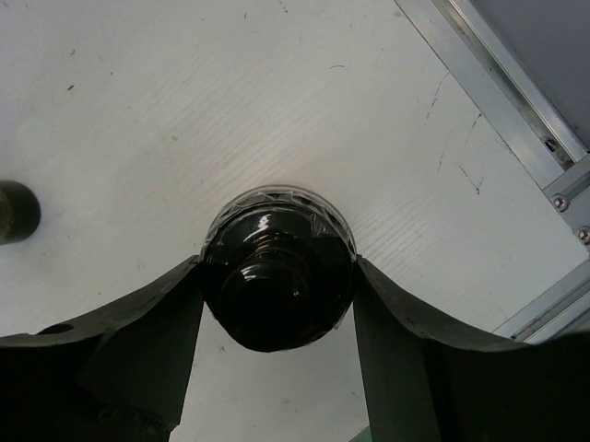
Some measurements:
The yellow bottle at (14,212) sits 8.5 inches from the camera.
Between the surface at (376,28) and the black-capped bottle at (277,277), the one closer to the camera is the black-capped bottle at (277,277).
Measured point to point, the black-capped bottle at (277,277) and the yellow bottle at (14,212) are 7.8 inches apart.
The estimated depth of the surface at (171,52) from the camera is 8.9 inches.
